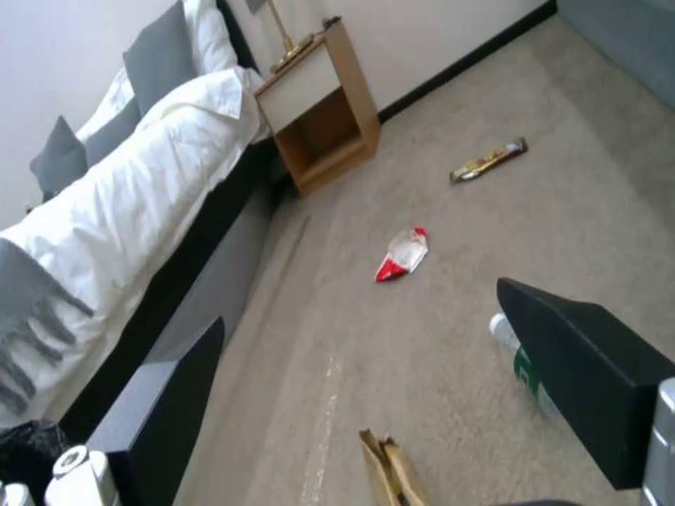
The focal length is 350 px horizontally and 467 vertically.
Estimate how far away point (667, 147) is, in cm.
65.1
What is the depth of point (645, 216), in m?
0.583
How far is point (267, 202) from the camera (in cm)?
174.6
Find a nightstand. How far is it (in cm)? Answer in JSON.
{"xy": [345, 124], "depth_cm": 178.6}
